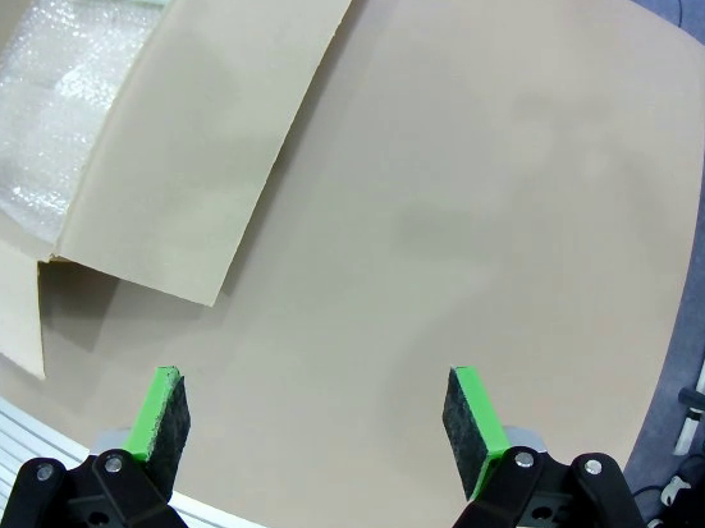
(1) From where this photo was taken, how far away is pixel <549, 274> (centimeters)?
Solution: About 36.4 cm.
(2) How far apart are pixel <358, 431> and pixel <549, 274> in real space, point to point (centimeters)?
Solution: About 20.6 cm.
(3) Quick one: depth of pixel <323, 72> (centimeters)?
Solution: About 37.2 cm.
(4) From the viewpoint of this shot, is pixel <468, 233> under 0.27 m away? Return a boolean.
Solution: False
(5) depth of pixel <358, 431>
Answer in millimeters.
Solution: About 367 mm.
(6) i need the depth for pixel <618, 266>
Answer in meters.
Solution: About 0.363 m.
